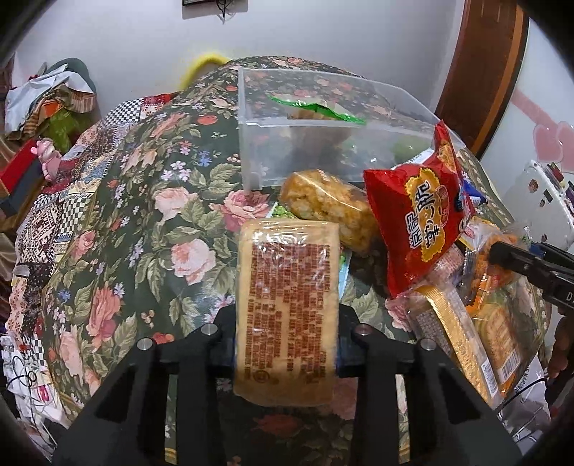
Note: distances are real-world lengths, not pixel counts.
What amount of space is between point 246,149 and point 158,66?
151.7 centimetres

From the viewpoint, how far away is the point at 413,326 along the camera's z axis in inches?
4.74

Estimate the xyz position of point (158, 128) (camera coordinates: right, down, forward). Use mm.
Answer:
(-198, -158, 269)

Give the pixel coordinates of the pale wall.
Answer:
[143, 32]

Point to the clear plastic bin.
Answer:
(323, 107)

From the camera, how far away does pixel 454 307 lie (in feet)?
0.325

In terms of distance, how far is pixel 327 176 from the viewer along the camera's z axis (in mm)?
161

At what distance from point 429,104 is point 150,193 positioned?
2.564m

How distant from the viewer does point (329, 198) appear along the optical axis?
0.148m

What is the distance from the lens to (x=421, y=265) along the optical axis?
12.8 cm

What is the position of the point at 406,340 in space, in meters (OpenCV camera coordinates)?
(0.079, 0.072, 0.119)

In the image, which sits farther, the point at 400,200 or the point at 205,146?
the point at 205,146

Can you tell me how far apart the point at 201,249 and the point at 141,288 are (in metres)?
0.056

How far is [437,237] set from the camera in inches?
4.95

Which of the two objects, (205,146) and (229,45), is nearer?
(205,146)

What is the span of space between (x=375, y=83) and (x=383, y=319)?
0.311 meters

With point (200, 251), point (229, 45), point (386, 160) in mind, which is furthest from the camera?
point (229, 45)

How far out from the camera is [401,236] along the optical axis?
0.384ft

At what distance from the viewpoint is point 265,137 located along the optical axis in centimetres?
15.0

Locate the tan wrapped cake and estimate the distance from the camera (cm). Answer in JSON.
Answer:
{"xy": [287, 308], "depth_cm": 7.4}
